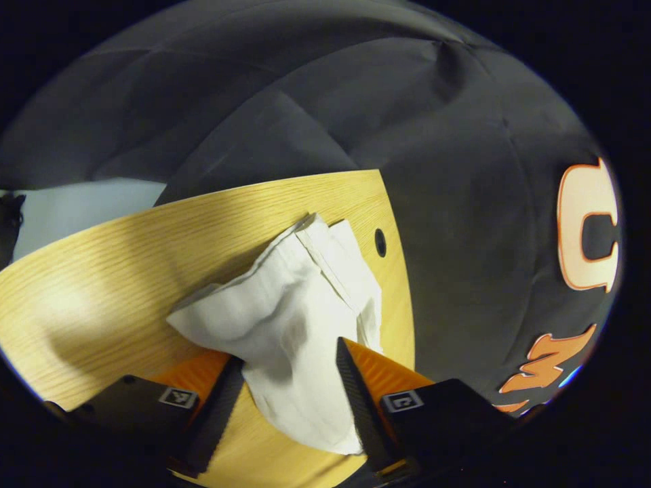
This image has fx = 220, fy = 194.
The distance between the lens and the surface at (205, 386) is 64mm.
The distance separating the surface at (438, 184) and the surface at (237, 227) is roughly 363mm.
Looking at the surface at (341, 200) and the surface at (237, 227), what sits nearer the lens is the surface at (237, 227).
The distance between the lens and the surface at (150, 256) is 107mm.
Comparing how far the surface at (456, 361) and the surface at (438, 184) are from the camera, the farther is the surface at (456, 361).
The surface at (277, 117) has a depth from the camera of 340mm.
